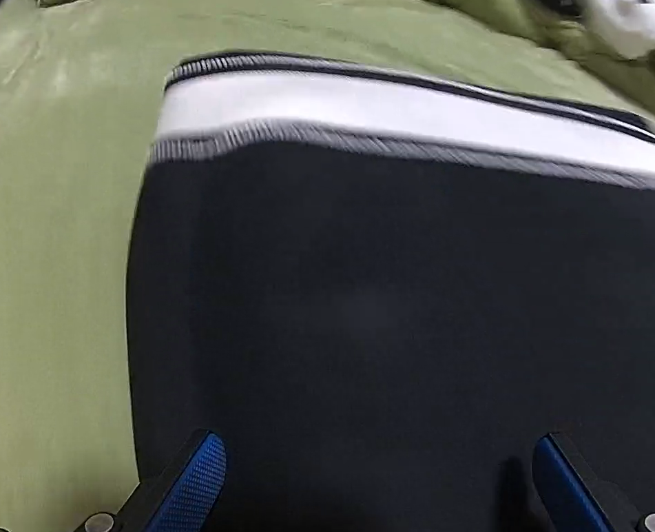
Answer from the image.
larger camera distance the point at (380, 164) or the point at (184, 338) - The point at (380, 164).
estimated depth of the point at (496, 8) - 482 mm.
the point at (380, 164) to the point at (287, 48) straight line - 230 mm.
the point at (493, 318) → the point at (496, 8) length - 549 mm.
